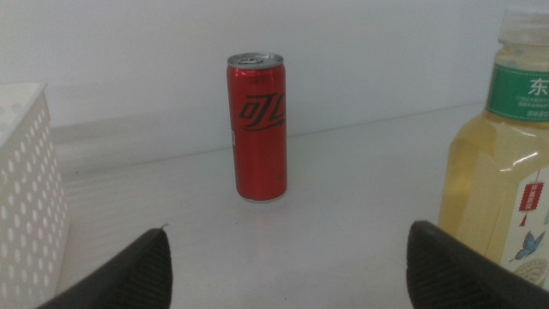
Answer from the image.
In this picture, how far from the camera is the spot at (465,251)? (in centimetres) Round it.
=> 10 cm.
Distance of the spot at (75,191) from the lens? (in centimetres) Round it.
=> 46 cm.
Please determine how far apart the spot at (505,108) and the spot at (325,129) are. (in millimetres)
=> 374 mm.
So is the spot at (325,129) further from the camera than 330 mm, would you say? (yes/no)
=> Yes.
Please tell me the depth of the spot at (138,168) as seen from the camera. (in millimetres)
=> 505 mm.
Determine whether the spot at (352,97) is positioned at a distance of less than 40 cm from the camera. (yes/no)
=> No.
